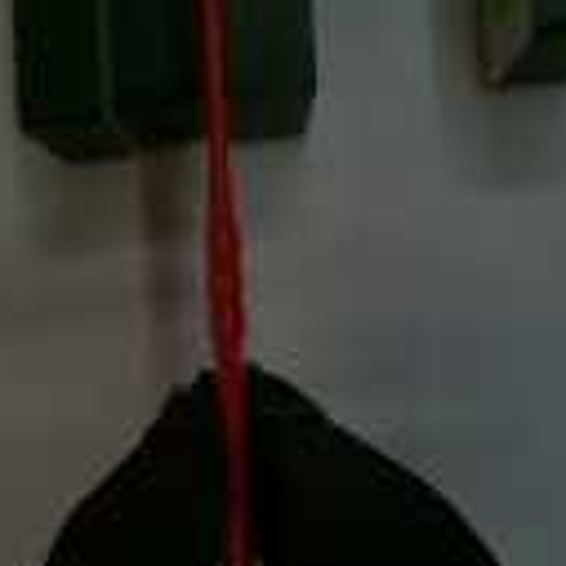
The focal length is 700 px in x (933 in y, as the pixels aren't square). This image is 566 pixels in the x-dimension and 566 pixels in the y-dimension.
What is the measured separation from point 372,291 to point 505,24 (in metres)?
0.056

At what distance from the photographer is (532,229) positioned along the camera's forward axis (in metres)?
0.185

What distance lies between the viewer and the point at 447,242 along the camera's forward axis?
18.5 centimetres

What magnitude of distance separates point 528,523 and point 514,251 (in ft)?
0.168

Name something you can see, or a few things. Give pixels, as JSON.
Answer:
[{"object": "red toy knife", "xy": [225, 274]}]

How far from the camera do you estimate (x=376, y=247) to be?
0.607ft

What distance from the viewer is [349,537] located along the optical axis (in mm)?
82

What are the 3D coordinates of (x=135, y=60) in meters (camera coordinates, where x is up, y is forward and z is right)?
(0.037, 0.153, -0.033)

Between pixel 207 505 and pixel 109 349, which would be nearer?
pixel 207 505

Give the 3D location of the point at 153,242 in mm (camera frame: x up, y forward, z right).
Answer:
(8, 188, -35)

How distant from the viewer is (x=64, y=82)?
153 mm

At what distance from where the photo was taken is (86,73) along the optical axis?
15.3 centimetres

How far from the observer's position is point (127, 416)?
0.184 meters

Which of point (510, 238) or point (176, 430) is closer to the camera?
point (176, 430)

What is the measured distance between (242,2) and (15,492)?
4.52 inches

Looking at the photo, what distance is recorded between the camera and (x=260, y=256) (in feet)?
0.604

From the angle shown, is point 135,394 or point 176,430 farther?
point 135,394

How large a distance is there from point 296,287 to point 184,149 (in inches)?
1.64
